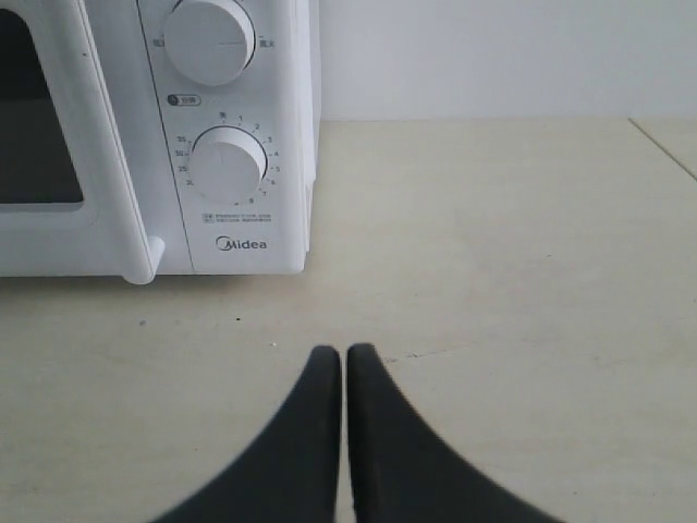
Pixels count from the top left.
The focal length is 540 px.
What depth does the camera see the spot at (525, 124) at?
The spot at (525, 124) sits about 26 inches away.
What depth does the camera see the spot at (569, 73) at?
The spot at (569, 73) sits about 25 inches away.
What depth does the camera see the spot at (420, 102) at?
The spot at (420, 102) sits about 26 inches away.
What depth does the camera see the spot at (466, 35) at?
The spot at (466, 35) sits about 24 inches away.
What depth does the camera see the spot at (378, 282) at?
The spot at (378, 282) sits about 16 inches away.
